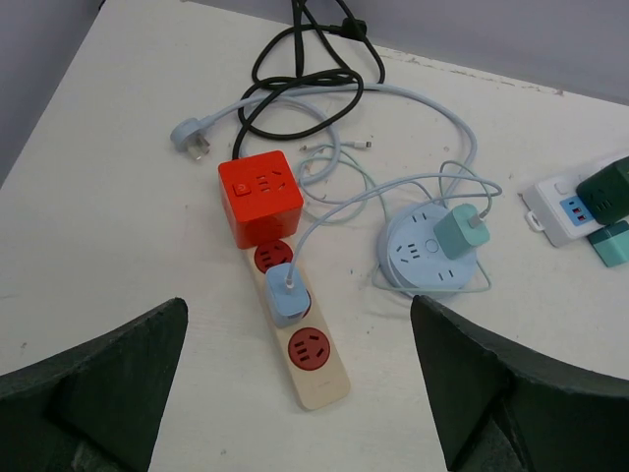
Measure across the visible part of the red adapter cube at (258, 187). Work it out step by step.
Physical size ≈ 7.7 cm
Opposite edges: (249, 157), (274, 239)
Size in the image = √((274 - 249)² + (239 - 157)²) = 86 px
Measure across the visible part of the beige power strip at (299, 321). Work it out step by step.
Physical size ≈ 4.6 cm
Opposite edges: (273, 332), (321, 313)
Size in the image = √((321 - 273)² + (332 - 313)²) = 52 px
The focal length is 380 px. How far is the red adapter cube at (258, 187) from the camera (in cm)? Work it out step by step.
Depth = focal length · physical size / size in the image = 380 · 7.7 / 86 = 34.0 cm
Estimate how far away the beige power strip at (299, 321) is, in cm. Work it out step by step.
Depth = focal length · physical size / size in the image = 380 · 4.6 / 52 = 33.6 cm
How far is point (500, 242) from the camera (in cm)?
44.2
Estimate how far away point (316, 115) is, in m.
0.470
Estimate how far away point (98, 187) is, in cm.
38.7
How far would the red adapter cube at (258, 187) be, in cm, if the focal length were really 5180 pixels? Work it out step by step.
Depth = focal length · physical size / size in the image = 5180 · 7.7 / 86 = 463.8 cm
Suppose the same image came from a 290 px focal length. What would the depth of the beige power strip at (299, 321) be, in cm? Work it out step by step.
Depth = focal length · physical size / size in the image = 290 · 4.6 / 52 = 25.7 cm
